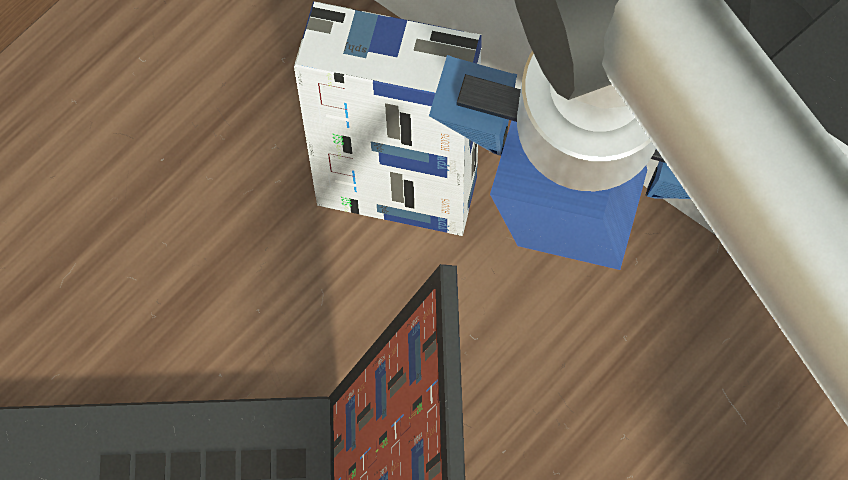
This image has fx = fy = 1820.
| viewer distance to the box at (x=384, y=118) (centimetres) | 92.4 |
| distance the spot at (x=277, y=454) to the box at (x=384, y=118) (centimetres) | 19.5 |
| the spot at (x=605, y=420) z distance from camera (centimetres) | 99.9 |
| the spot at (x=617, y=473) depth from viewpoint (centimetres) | 98.8 |
